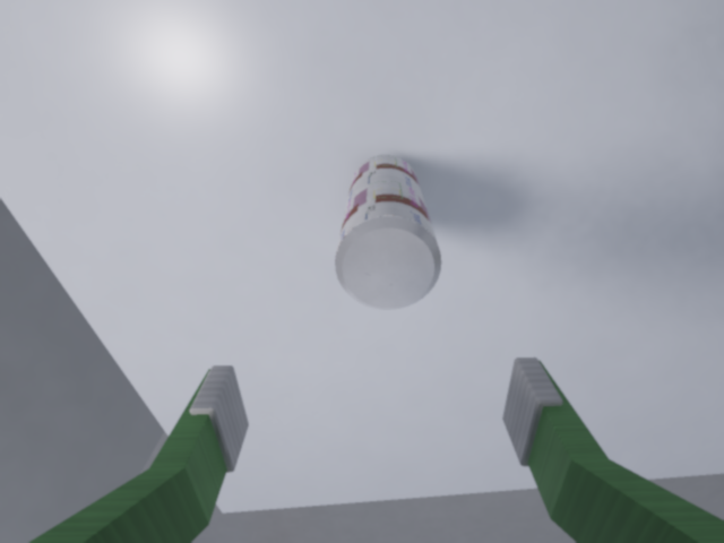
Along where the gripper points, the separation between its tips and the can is 3.2 in.
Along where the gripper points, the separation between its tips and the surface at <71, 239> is 8.9 in.
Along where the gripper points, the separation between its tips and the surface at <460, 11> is 8.3 in.
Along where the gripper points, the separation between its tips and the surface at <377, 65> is 8.4 in.
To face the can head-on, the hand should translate 0.3 in right and 0.6 in up.
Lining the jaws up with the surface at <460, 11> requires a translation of 2.3 in right and 4.5 in up.
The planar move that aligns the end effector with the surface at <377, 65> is 0.2 in right and 3.3 in up.
